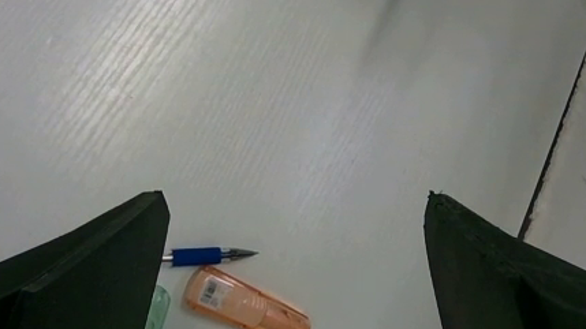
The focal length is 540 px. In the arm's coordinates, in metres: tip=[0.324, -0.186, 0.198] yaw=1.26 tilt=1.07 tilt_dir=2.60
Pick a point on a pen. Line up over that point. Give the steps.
Pen: pixel (211, 254)
Going straight down, the gripper lands at: (182, 214)
Gap right in the picture ≈ 0.017 m
Gap up in the picture ≈ -0.024 m
Picture right, in the arm's axes = (cos(yaw), sin(yaw)) = (cos(1.26), sin(1.26)) = (0.306, 0.952)
Picture up, in the arm's axes = (-sin(yaw), cos(yaw)) = (-0.952, 0.306)
Move = gap right × picture right + gap up × picture up = 0.017 × (0.306, 0.952) + (-0.024) × (-0.952, 0.306) = (0.028, 0.009) m
Target = tip + move = (0.324, -0.186) + (0.028, 0.009) = (0.352, -0.177) m
Distance to move = √(0.028² + 0.009²) = 0.029 m
Lined up before moving (within 0.02 m)? 0.029 ≥ 0.02, so no
